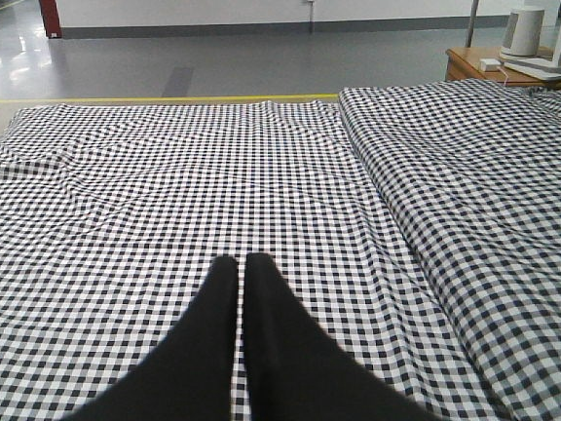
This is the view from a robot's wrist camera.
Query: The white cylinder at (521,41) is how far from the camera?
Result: 1.834 m
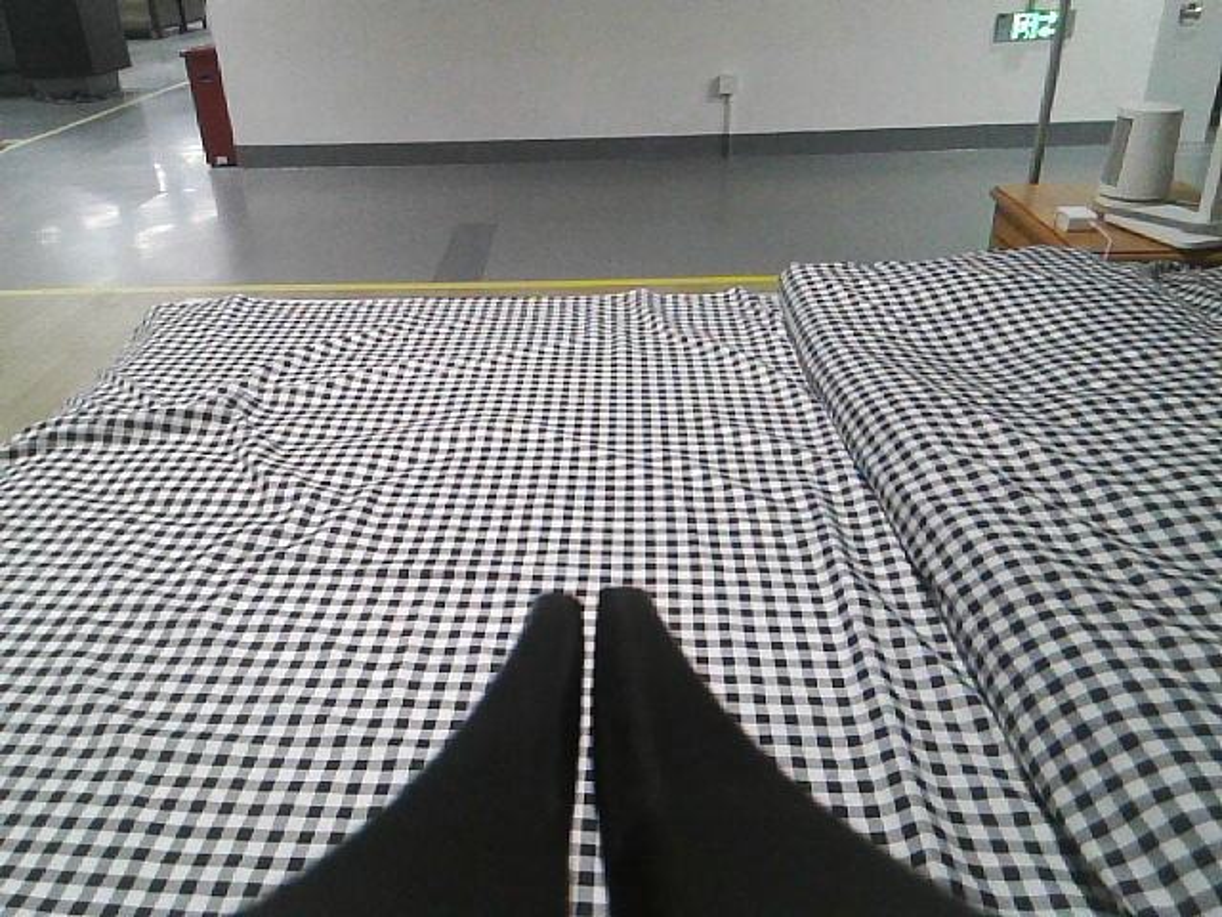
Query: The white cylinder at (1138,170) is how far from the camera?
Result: 1.831 m
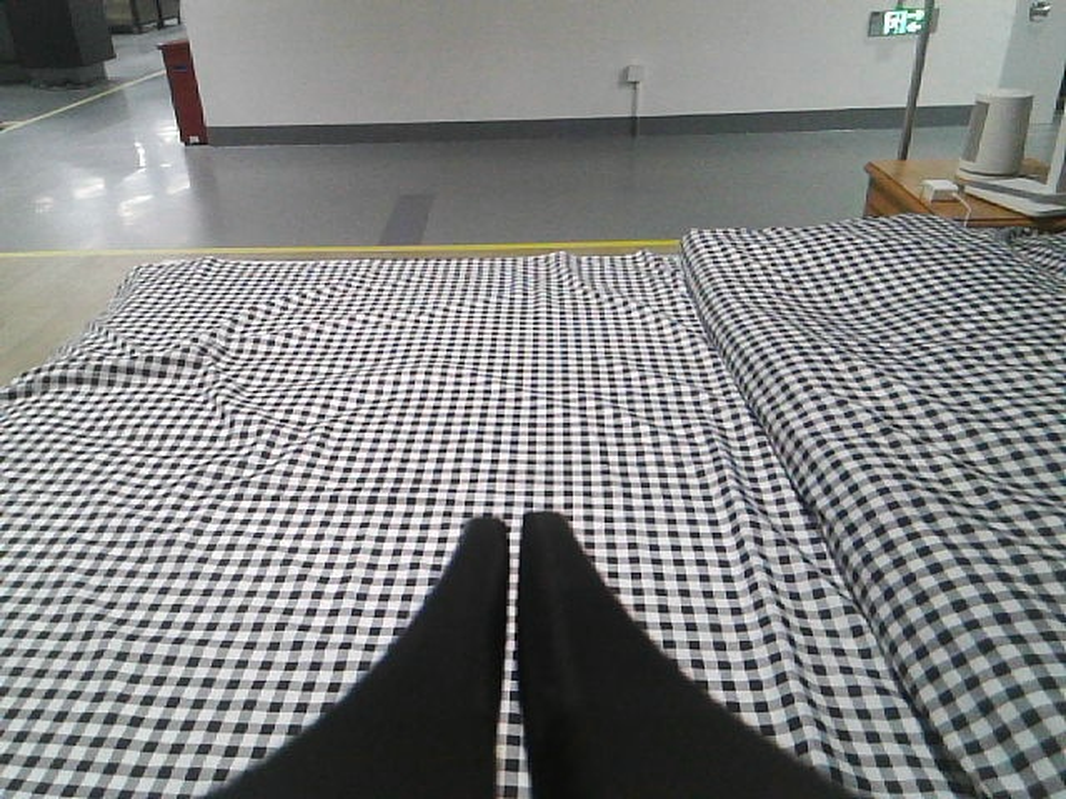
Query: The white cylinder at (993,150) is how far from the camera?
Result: 1.835 m
